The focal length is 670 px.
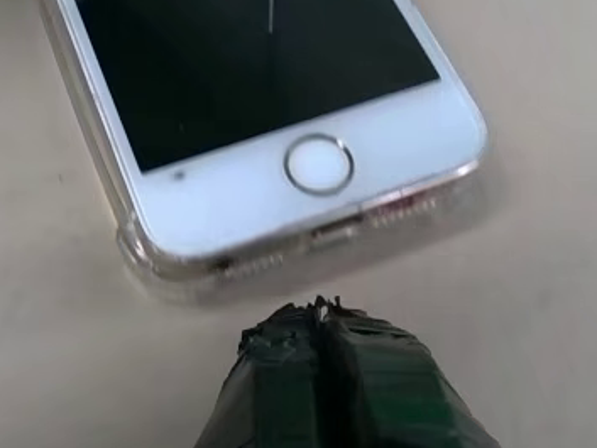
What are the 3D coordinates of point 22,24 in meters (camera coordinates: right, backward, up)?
(-0.050, -0.121, 0.036)

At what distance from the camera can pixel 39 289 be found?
0.10 m

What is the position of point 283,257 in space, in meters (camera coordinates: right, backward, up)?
(-0.003, -0.110, -0.006)

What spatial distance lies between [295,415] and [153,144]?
54mm

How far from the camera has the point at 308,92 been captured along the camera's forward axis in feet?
0.37

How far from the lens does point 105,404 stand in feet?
0.32

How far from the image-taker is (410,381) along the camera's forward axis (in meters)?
0.07

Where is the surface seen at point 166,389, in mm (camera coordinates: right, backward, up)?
(-20, -100, -26)

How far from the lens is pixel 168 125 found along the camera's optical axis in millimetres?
107

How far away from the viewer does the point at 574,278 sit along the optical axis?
11.4cm

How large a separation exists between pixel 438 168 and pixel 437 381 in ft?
0.15

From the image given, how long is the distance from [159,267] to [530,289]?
6.1cm

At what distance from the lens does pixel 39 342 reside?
0.330 feet

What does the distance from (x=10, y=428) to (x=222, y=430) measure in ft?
0.15

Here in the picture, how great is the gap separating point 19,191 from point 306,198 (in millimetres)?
48

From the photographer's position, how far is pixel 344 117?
0.11 meters

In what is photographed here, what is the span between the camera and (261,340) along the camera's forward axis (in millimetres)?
82
